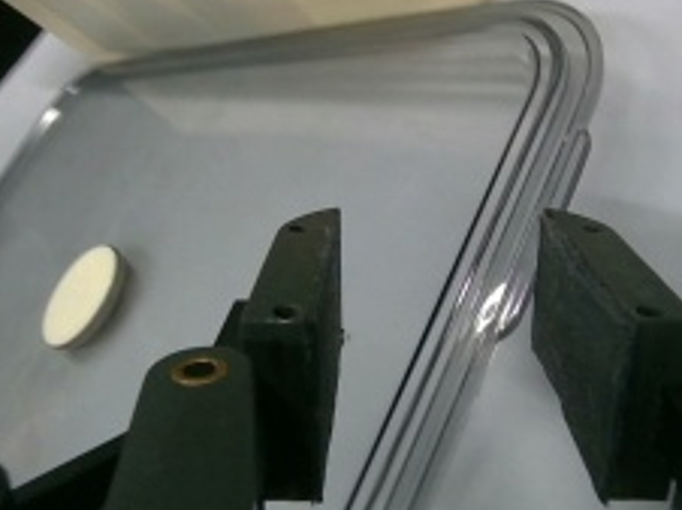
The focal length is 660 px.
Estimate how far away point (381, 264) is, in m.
0.149
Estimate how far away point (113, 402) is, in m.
0.184
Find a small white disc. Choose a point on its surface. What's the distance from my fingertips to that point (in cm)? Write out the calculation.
Where the fingertips would meet: at (436, 258), depth ≈ 11.2 cm
Small white disc: at (86, 294), depth ≈ 20.8 cm
Ahead = object depth − fingertip depth = 20.8 − 11.2 = 9.6 cm
Right of the fingertips ≈ -10.4 cm
Down from the fingertips ≈ 1.7 cm
Total distance = √(ahead² + right² + down²) = √(9.6² + (-10.4)² + 1.7²) = 14.3 cm
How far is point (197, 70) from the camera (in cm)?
26.6
